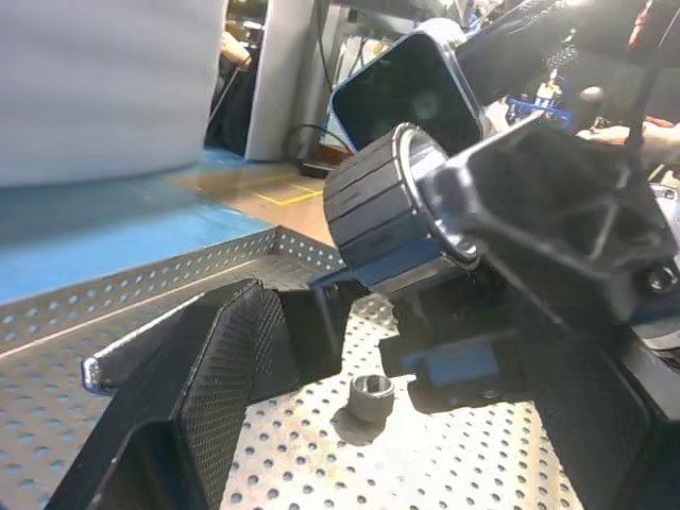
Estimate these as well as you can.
**Give the range difference of point (276, 46) relative to point (117, 323). Roughly is fine.**
22 inches behind.

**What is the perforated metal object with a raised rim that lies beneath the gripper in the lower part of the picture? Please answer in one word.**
Tray

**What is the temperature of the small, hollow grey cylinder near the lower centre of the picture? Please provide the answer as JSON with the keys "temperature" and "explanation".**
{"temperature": null, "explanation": "The temperature of the cylinder cannot be determined from the photo."}

**Calculate the distance from point (12, 355) to the point at (372, 395). Roughly is fine.**
Just about 10 inches.

**Calculate the distance from point (112, 269) to point (117, 323). Roughly is fine.**
I get 3 inches.

**i need the depth for the point at (372, 395)
Roughly is fine.**
Maybe 12 inches.

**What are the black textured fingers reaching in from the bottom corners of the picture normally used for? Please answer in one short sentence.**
They are normally used for grasping and holding objects.

